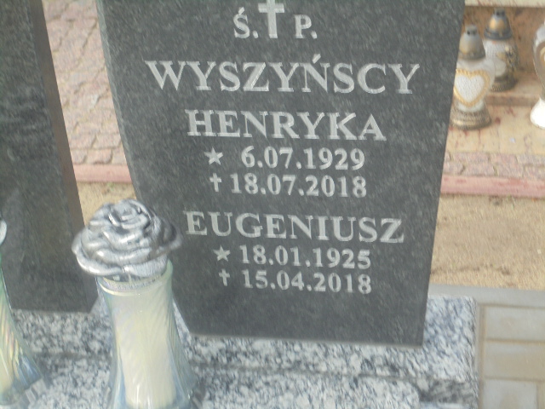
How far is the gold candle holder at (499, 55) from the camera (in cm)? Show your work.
Edges: (494, 9), (507, 90)
Actual size ≈ 20.2 cm
Apparent size = √((507 - 494)² + (90 - 9)²) = 82 px
Focal length ≈ 1150 px
Depth = focal length · actual size / apparent size = 1150 · 20.2 / 82 = 283.3 cm
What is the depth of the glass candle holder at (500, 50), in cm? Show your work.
Edges: (494, 9), (507, 90)
Actual size ≈ 20.2 cm
Apparent size = √((507 - 494)² + (90 - 9)²) = 82 px
Depth = focal length · actual size / apparent size = 1150 · 20.2 / 82 = 283.3 cm
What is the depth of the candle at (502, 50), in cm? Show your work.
Edges: (495, 8), (509, 90)
Actual size ≈ 20.4 cm
Apparent size = √((509 - 495)² + (90 - 8)²) = 83 px
Depth = focal length · actual size / apparent size = 1150 · 20.4 / 83 = 282.7 cm
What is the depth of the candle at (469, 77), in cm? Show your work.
Edges: (475, 25), (467, 130)
Actual size ≈ 24.8 cm
Apparent size = √((475 - 467)² + (130 - 25)²) = 105 px
Depth = focal length · actual size / apparent size = 1150 · 24.8 / 105 = 271.6 cm
